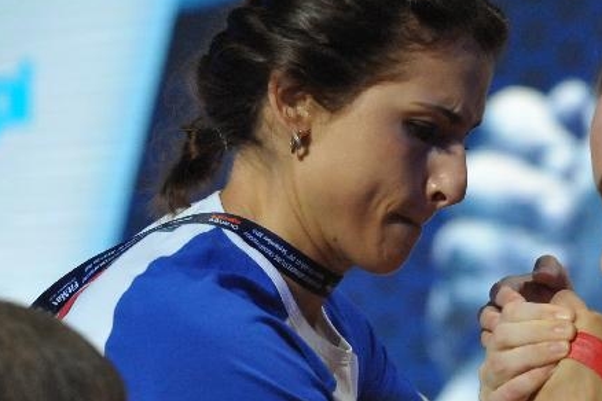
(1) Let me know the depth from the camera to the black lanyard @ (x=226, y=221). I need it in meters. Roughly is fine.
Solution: 1.6
